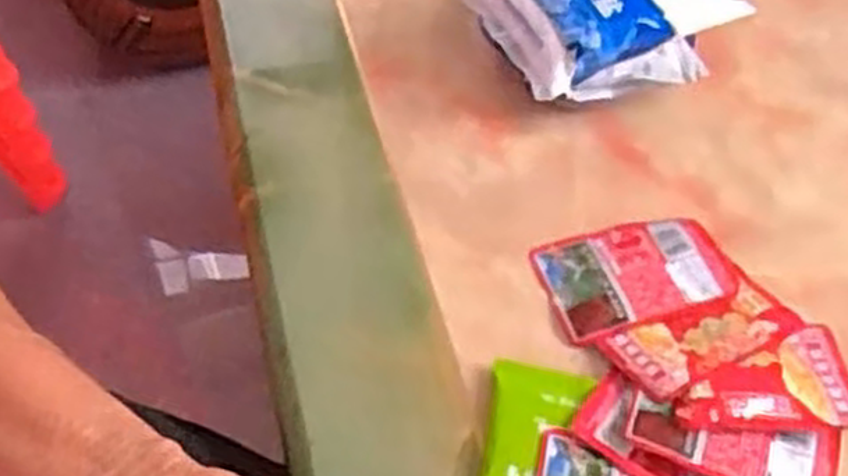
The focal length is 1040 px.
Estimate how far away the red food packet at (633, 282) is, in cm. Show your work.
Edges: (548, 303), (717, 245)
True size ~ 10.2 cm
Apparent size = sqrt((717 - 548)**2 + (303 - 245)**2) = 179 px
Depth = focal length * true size / apparent size = 1040 * 10.2 / 179 = 59.3 cm
